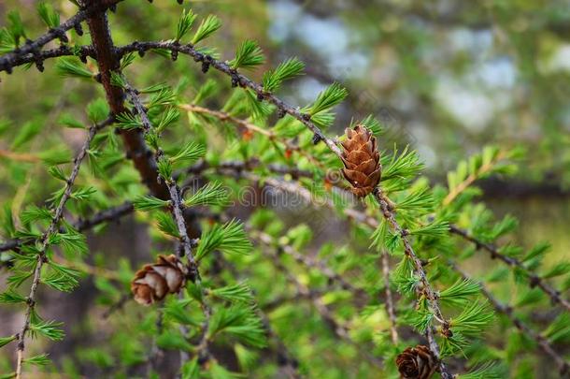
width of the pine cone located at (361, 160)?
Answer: 0.6 inches
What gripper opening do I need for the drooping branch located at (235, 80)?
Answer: 0.2 inches
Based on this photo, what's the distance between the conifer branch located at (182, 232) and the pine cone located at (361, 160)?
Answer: 3.1 inches
